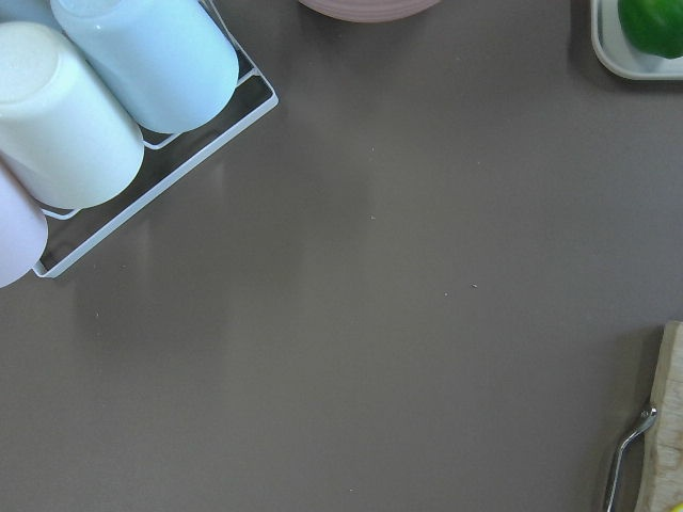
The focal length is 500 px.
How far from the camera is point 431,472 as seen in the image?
0.360m

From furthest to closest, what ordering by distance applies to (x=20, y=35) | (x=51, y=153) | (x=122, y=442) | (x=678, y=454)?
(x=122, y=442) → (x=678, y=454) → (x=51, y=153) → (x=20, y=35)

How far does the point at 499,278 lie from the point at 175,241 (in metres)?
0.248

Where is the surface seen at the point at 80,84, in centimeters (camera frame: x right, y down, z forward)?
(-12.8, -8.6, 24.3)

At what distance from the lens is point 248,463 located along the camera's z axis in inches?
14.50

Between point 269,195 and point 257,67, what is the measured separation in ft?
0.337

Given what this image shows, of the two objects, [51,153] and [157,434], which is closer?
[51,153]

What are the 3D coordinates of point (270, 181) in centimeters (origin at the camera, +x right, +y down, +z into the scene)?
(-5.5, -6.0, 38.4)

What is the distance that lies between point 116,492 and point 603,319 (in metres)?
0.383

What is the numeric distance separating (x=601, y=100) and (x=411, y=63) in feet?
0.477

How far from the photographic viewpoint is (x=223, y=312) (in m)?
0.378

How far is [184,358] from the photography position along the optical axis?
0.377 meters

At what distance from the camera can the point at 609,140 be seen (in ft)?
1.213

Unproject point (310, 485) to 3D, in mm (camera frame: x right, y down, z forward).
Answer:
(-23, 167, 364)

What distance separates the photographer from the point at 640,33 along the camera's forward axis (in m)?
0.346

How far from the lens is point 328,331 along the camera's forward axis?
0.372 m

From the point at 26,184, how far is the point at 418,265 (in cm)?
25.7

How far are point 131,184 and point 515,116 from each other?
300 millimetres

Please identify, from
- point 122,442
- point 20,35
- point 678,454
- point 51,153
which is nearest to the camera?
point 20,35

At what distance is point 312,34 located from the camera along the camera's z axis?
1.280ft

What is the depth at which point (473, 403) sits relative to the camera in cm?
36.2

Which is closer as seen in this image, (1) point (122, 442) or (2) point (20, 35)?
(2) point (20, 35)
